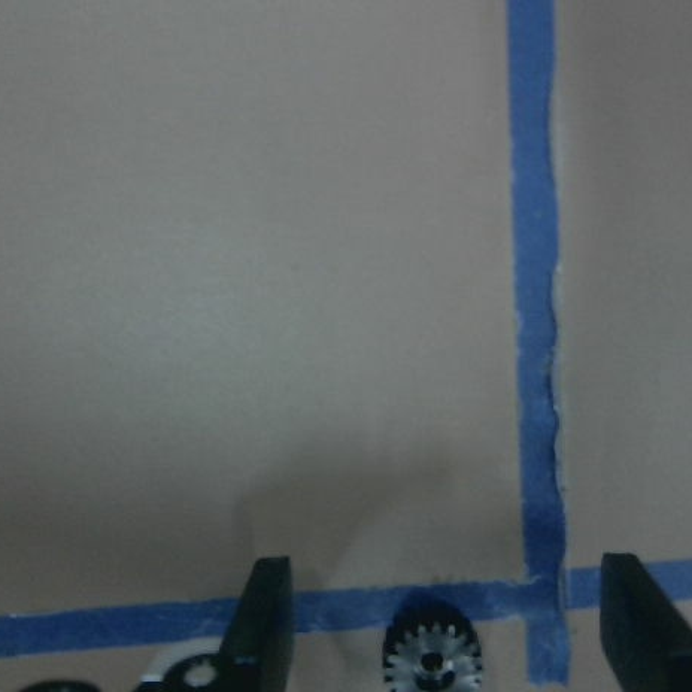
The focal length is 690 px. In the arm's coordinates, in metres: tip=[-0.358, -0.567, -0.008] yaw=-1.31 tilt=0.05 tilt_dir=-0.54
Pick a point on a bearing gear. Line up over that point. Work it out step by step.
Bearing gear: at (430, 661)
Going straight down, the gripper lands at: (443, 584)
Error right in the picture ≈ -0.004 m
Error up in the picture ≈ -0.014 m
Picture right, in the arm's axes = (cos(yaw), sin(yaw)) = (cos(-1.31), sin(-1.31)) = (0.258, -0.966)
Picture up, in the arm's axes = (-sin(yaw), cos(yaw)) = (0.966, 0.258)
Move = error right × picture right + error up × picture up = -0.004 × (0.258, -0.966) + (-0.014) × (0.966, 0.258) = (-0.015, 0.000) m
Goal = tip + move = (-0.358, -0.567) + (-0.015, 0.000) = (-0.373, -0.567) m
Length of the move = √((-0.015)² + 0.000²) = 0.015 m
Already lined up (within 0.02 m)? 0.015 < 0.02, so yes
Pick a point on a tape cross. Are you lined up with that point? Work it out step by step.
Tape cross: at (545, 585)
Going straight down, the gripper lands at: (443, 584)
Error right in the picture ≈ 0.023 m
Error up in the picture ≈ 0.000 m
Picture right, in the arm's axes = (cos(yaw), sin(yaw)) = (cos(-1.31), sin(-1.31)) = (0.258, -0.966)
Picture up, in the arm's axes = (-sin(yaw), cos(yaw)) = (0.966, 0.258)
Move = error right × picture right + error up × picture up = 0.023 × (0.258, -0.966) + 0.000 × (0.966, 0.258) = (0.006, -0.022) m
Goal = tip + move = (-0.358, -0.567) + (0.006, -0.022) = (-0.352, -0.589) m
Length of the move = √(0.006² + (-0.022)²) = 0.023 m
Lined up (within 0.02 m)? 0.023 ≥ 0.02, so no
